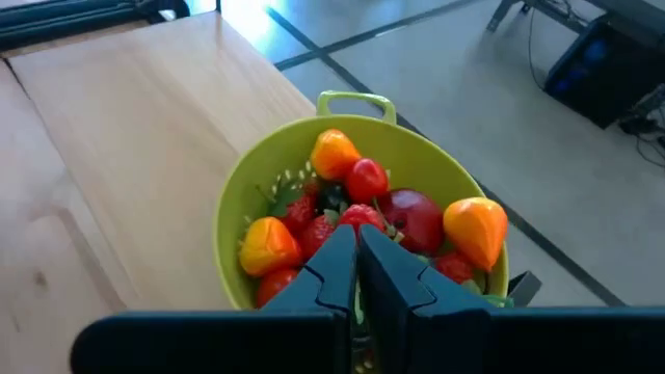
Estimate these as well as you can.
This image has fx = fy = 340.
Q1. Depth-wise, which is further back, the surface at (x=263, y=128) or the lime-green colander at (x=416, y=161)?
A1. surface at (x=263, y=128)

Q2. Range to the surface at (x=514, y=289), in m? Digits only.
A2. 0.209

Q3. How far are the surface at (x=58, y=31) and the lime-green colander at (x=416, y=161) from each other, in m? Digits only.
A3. 0.592

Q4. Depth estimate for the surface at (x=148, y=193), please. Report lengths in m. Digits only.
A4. 0.238

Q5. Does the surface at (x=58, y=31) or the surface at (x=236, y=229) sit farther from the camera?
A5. surface at (x=58, y=31)

